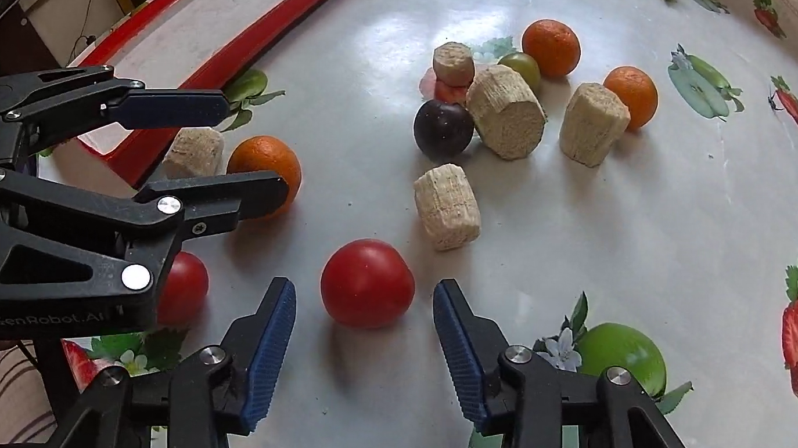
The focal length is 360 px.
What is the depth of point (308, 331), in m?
0.133
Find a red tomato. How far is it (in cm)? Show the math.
Position in the image: (367, 283)
Opposite edges: (327, 311), (403, 260)
Apparent size = √((403 - 327)² + (311 - 260)²) = 92 px
Actual size ≈ 3.1 cm
Depth = focal length · actual size / apparent size = 360 · 3.1 / 92 = 12.1 cm
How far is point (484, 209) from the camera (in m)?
0.149
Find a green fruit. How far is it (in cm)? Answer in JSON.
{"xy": [516, 61], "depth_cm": 16.9}
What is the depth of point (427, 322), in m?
0.127
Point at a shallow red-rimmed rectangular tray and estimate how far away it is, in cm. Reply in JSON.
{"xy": [209, 24], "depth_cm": 29.3}
